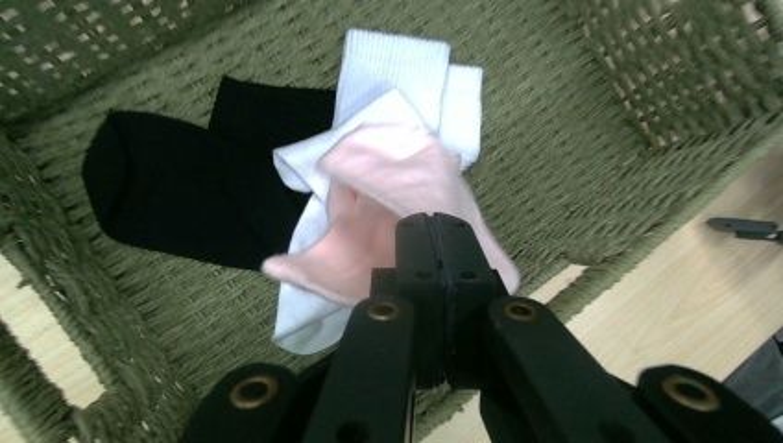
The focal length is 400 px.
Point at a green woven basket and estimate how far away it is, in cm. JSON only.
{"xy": [634, 85], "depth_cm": 29.8}
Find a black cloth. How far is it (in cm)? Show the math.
Pixel: (191, 198)
Opposite edges: (86, 154), (277, 178)
Apparent size = √((277 - 86)² + (178 - 154)²) = 193 px
Real size ≈ 10.7 cm
Distance from the camera = focal length × real size / apparent size = 400 × 10.7 / 193 = 22.2 cm
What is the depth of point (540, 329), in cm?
6.7
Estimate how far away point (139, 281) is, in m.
0.246
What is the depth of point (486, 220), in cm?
29.0
